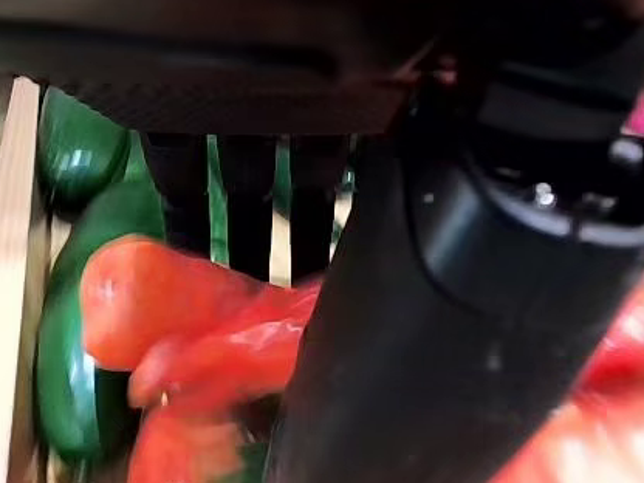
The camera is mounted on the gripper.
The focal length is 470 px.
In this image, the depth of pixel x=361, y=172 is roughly 7.0 cm.
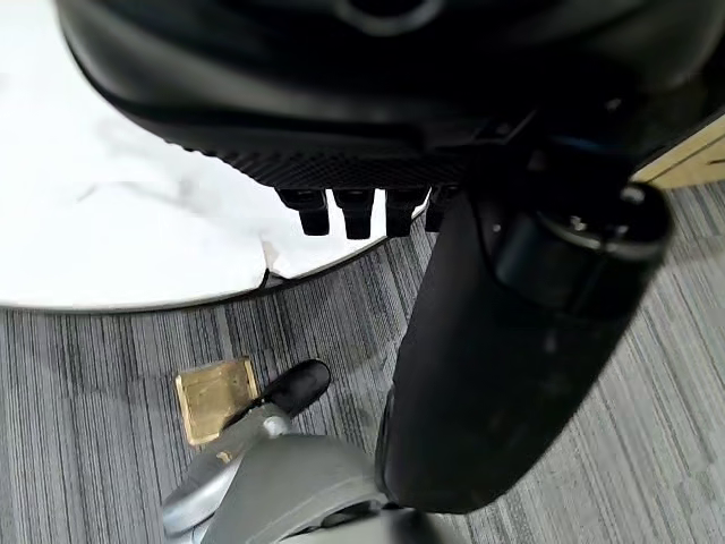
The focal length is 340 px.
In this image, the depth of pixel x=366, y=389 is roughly 63.8 cm.
